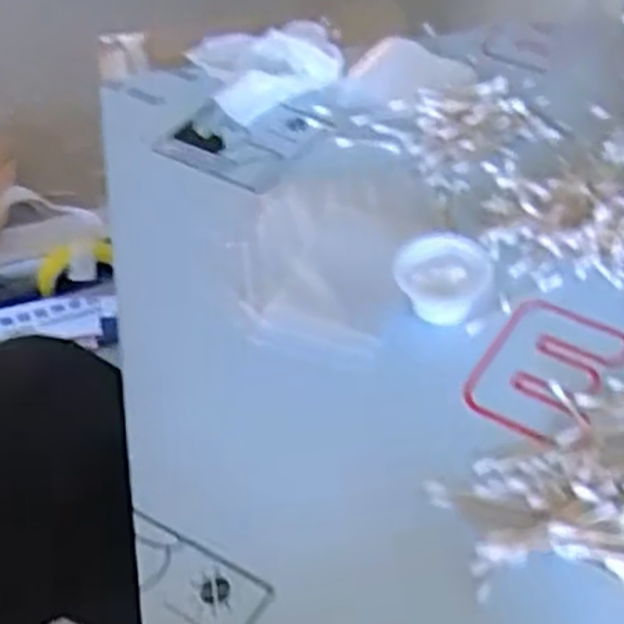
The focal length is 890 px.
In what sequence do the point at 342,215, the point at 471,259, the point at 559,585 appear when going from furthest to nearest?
1. the point at 342,215
2. the point at 471,259
3. the point at 559,585

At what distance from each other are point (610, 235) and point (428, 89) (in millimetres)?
196

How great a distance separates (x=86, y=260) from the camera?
104.8cm

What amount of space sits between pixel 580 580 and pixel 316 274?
237 millimetres

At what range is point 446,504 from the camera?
0.421 meters

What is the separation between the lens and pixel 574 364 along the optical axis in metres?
0.480

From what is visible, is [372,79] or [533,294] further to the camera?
[372,79]

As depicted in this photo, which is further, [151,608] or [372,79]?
[372,79]

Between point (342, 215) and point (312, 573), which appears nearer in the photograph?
point (312, 573)

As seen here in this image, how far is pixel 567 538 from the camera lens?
0.397 metres

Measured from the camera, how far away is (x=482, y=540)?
40.3cm

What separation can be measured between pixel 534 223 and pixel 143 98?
1.037 ft

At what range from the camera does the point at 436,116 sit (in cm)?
61.8

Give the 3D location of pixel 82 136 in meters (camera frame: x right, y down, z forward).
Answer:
(-0.341, -0.262, 1.393)

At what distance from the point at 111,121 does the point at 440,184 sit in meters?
0.253

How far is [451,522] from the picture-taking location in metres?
0.412

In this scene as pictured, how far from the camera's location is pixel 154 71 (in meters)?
0.700

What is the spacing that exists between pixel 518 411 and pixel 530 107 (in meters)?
0.264

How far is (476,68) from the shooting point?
65.8cm

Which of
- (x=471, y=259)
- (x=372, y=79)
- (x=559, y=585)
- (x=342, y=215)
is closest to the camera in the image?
(x=559, y=585)

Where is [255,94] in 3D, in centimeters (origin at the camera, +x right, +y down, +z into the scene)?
(-3.9, -15.3, 64.7)

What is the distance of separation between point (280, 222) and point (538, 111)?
21.0 centimetres

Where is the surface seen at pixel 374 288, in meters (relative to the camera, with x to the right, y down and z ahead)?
(0.037, -0.014, 0.518)
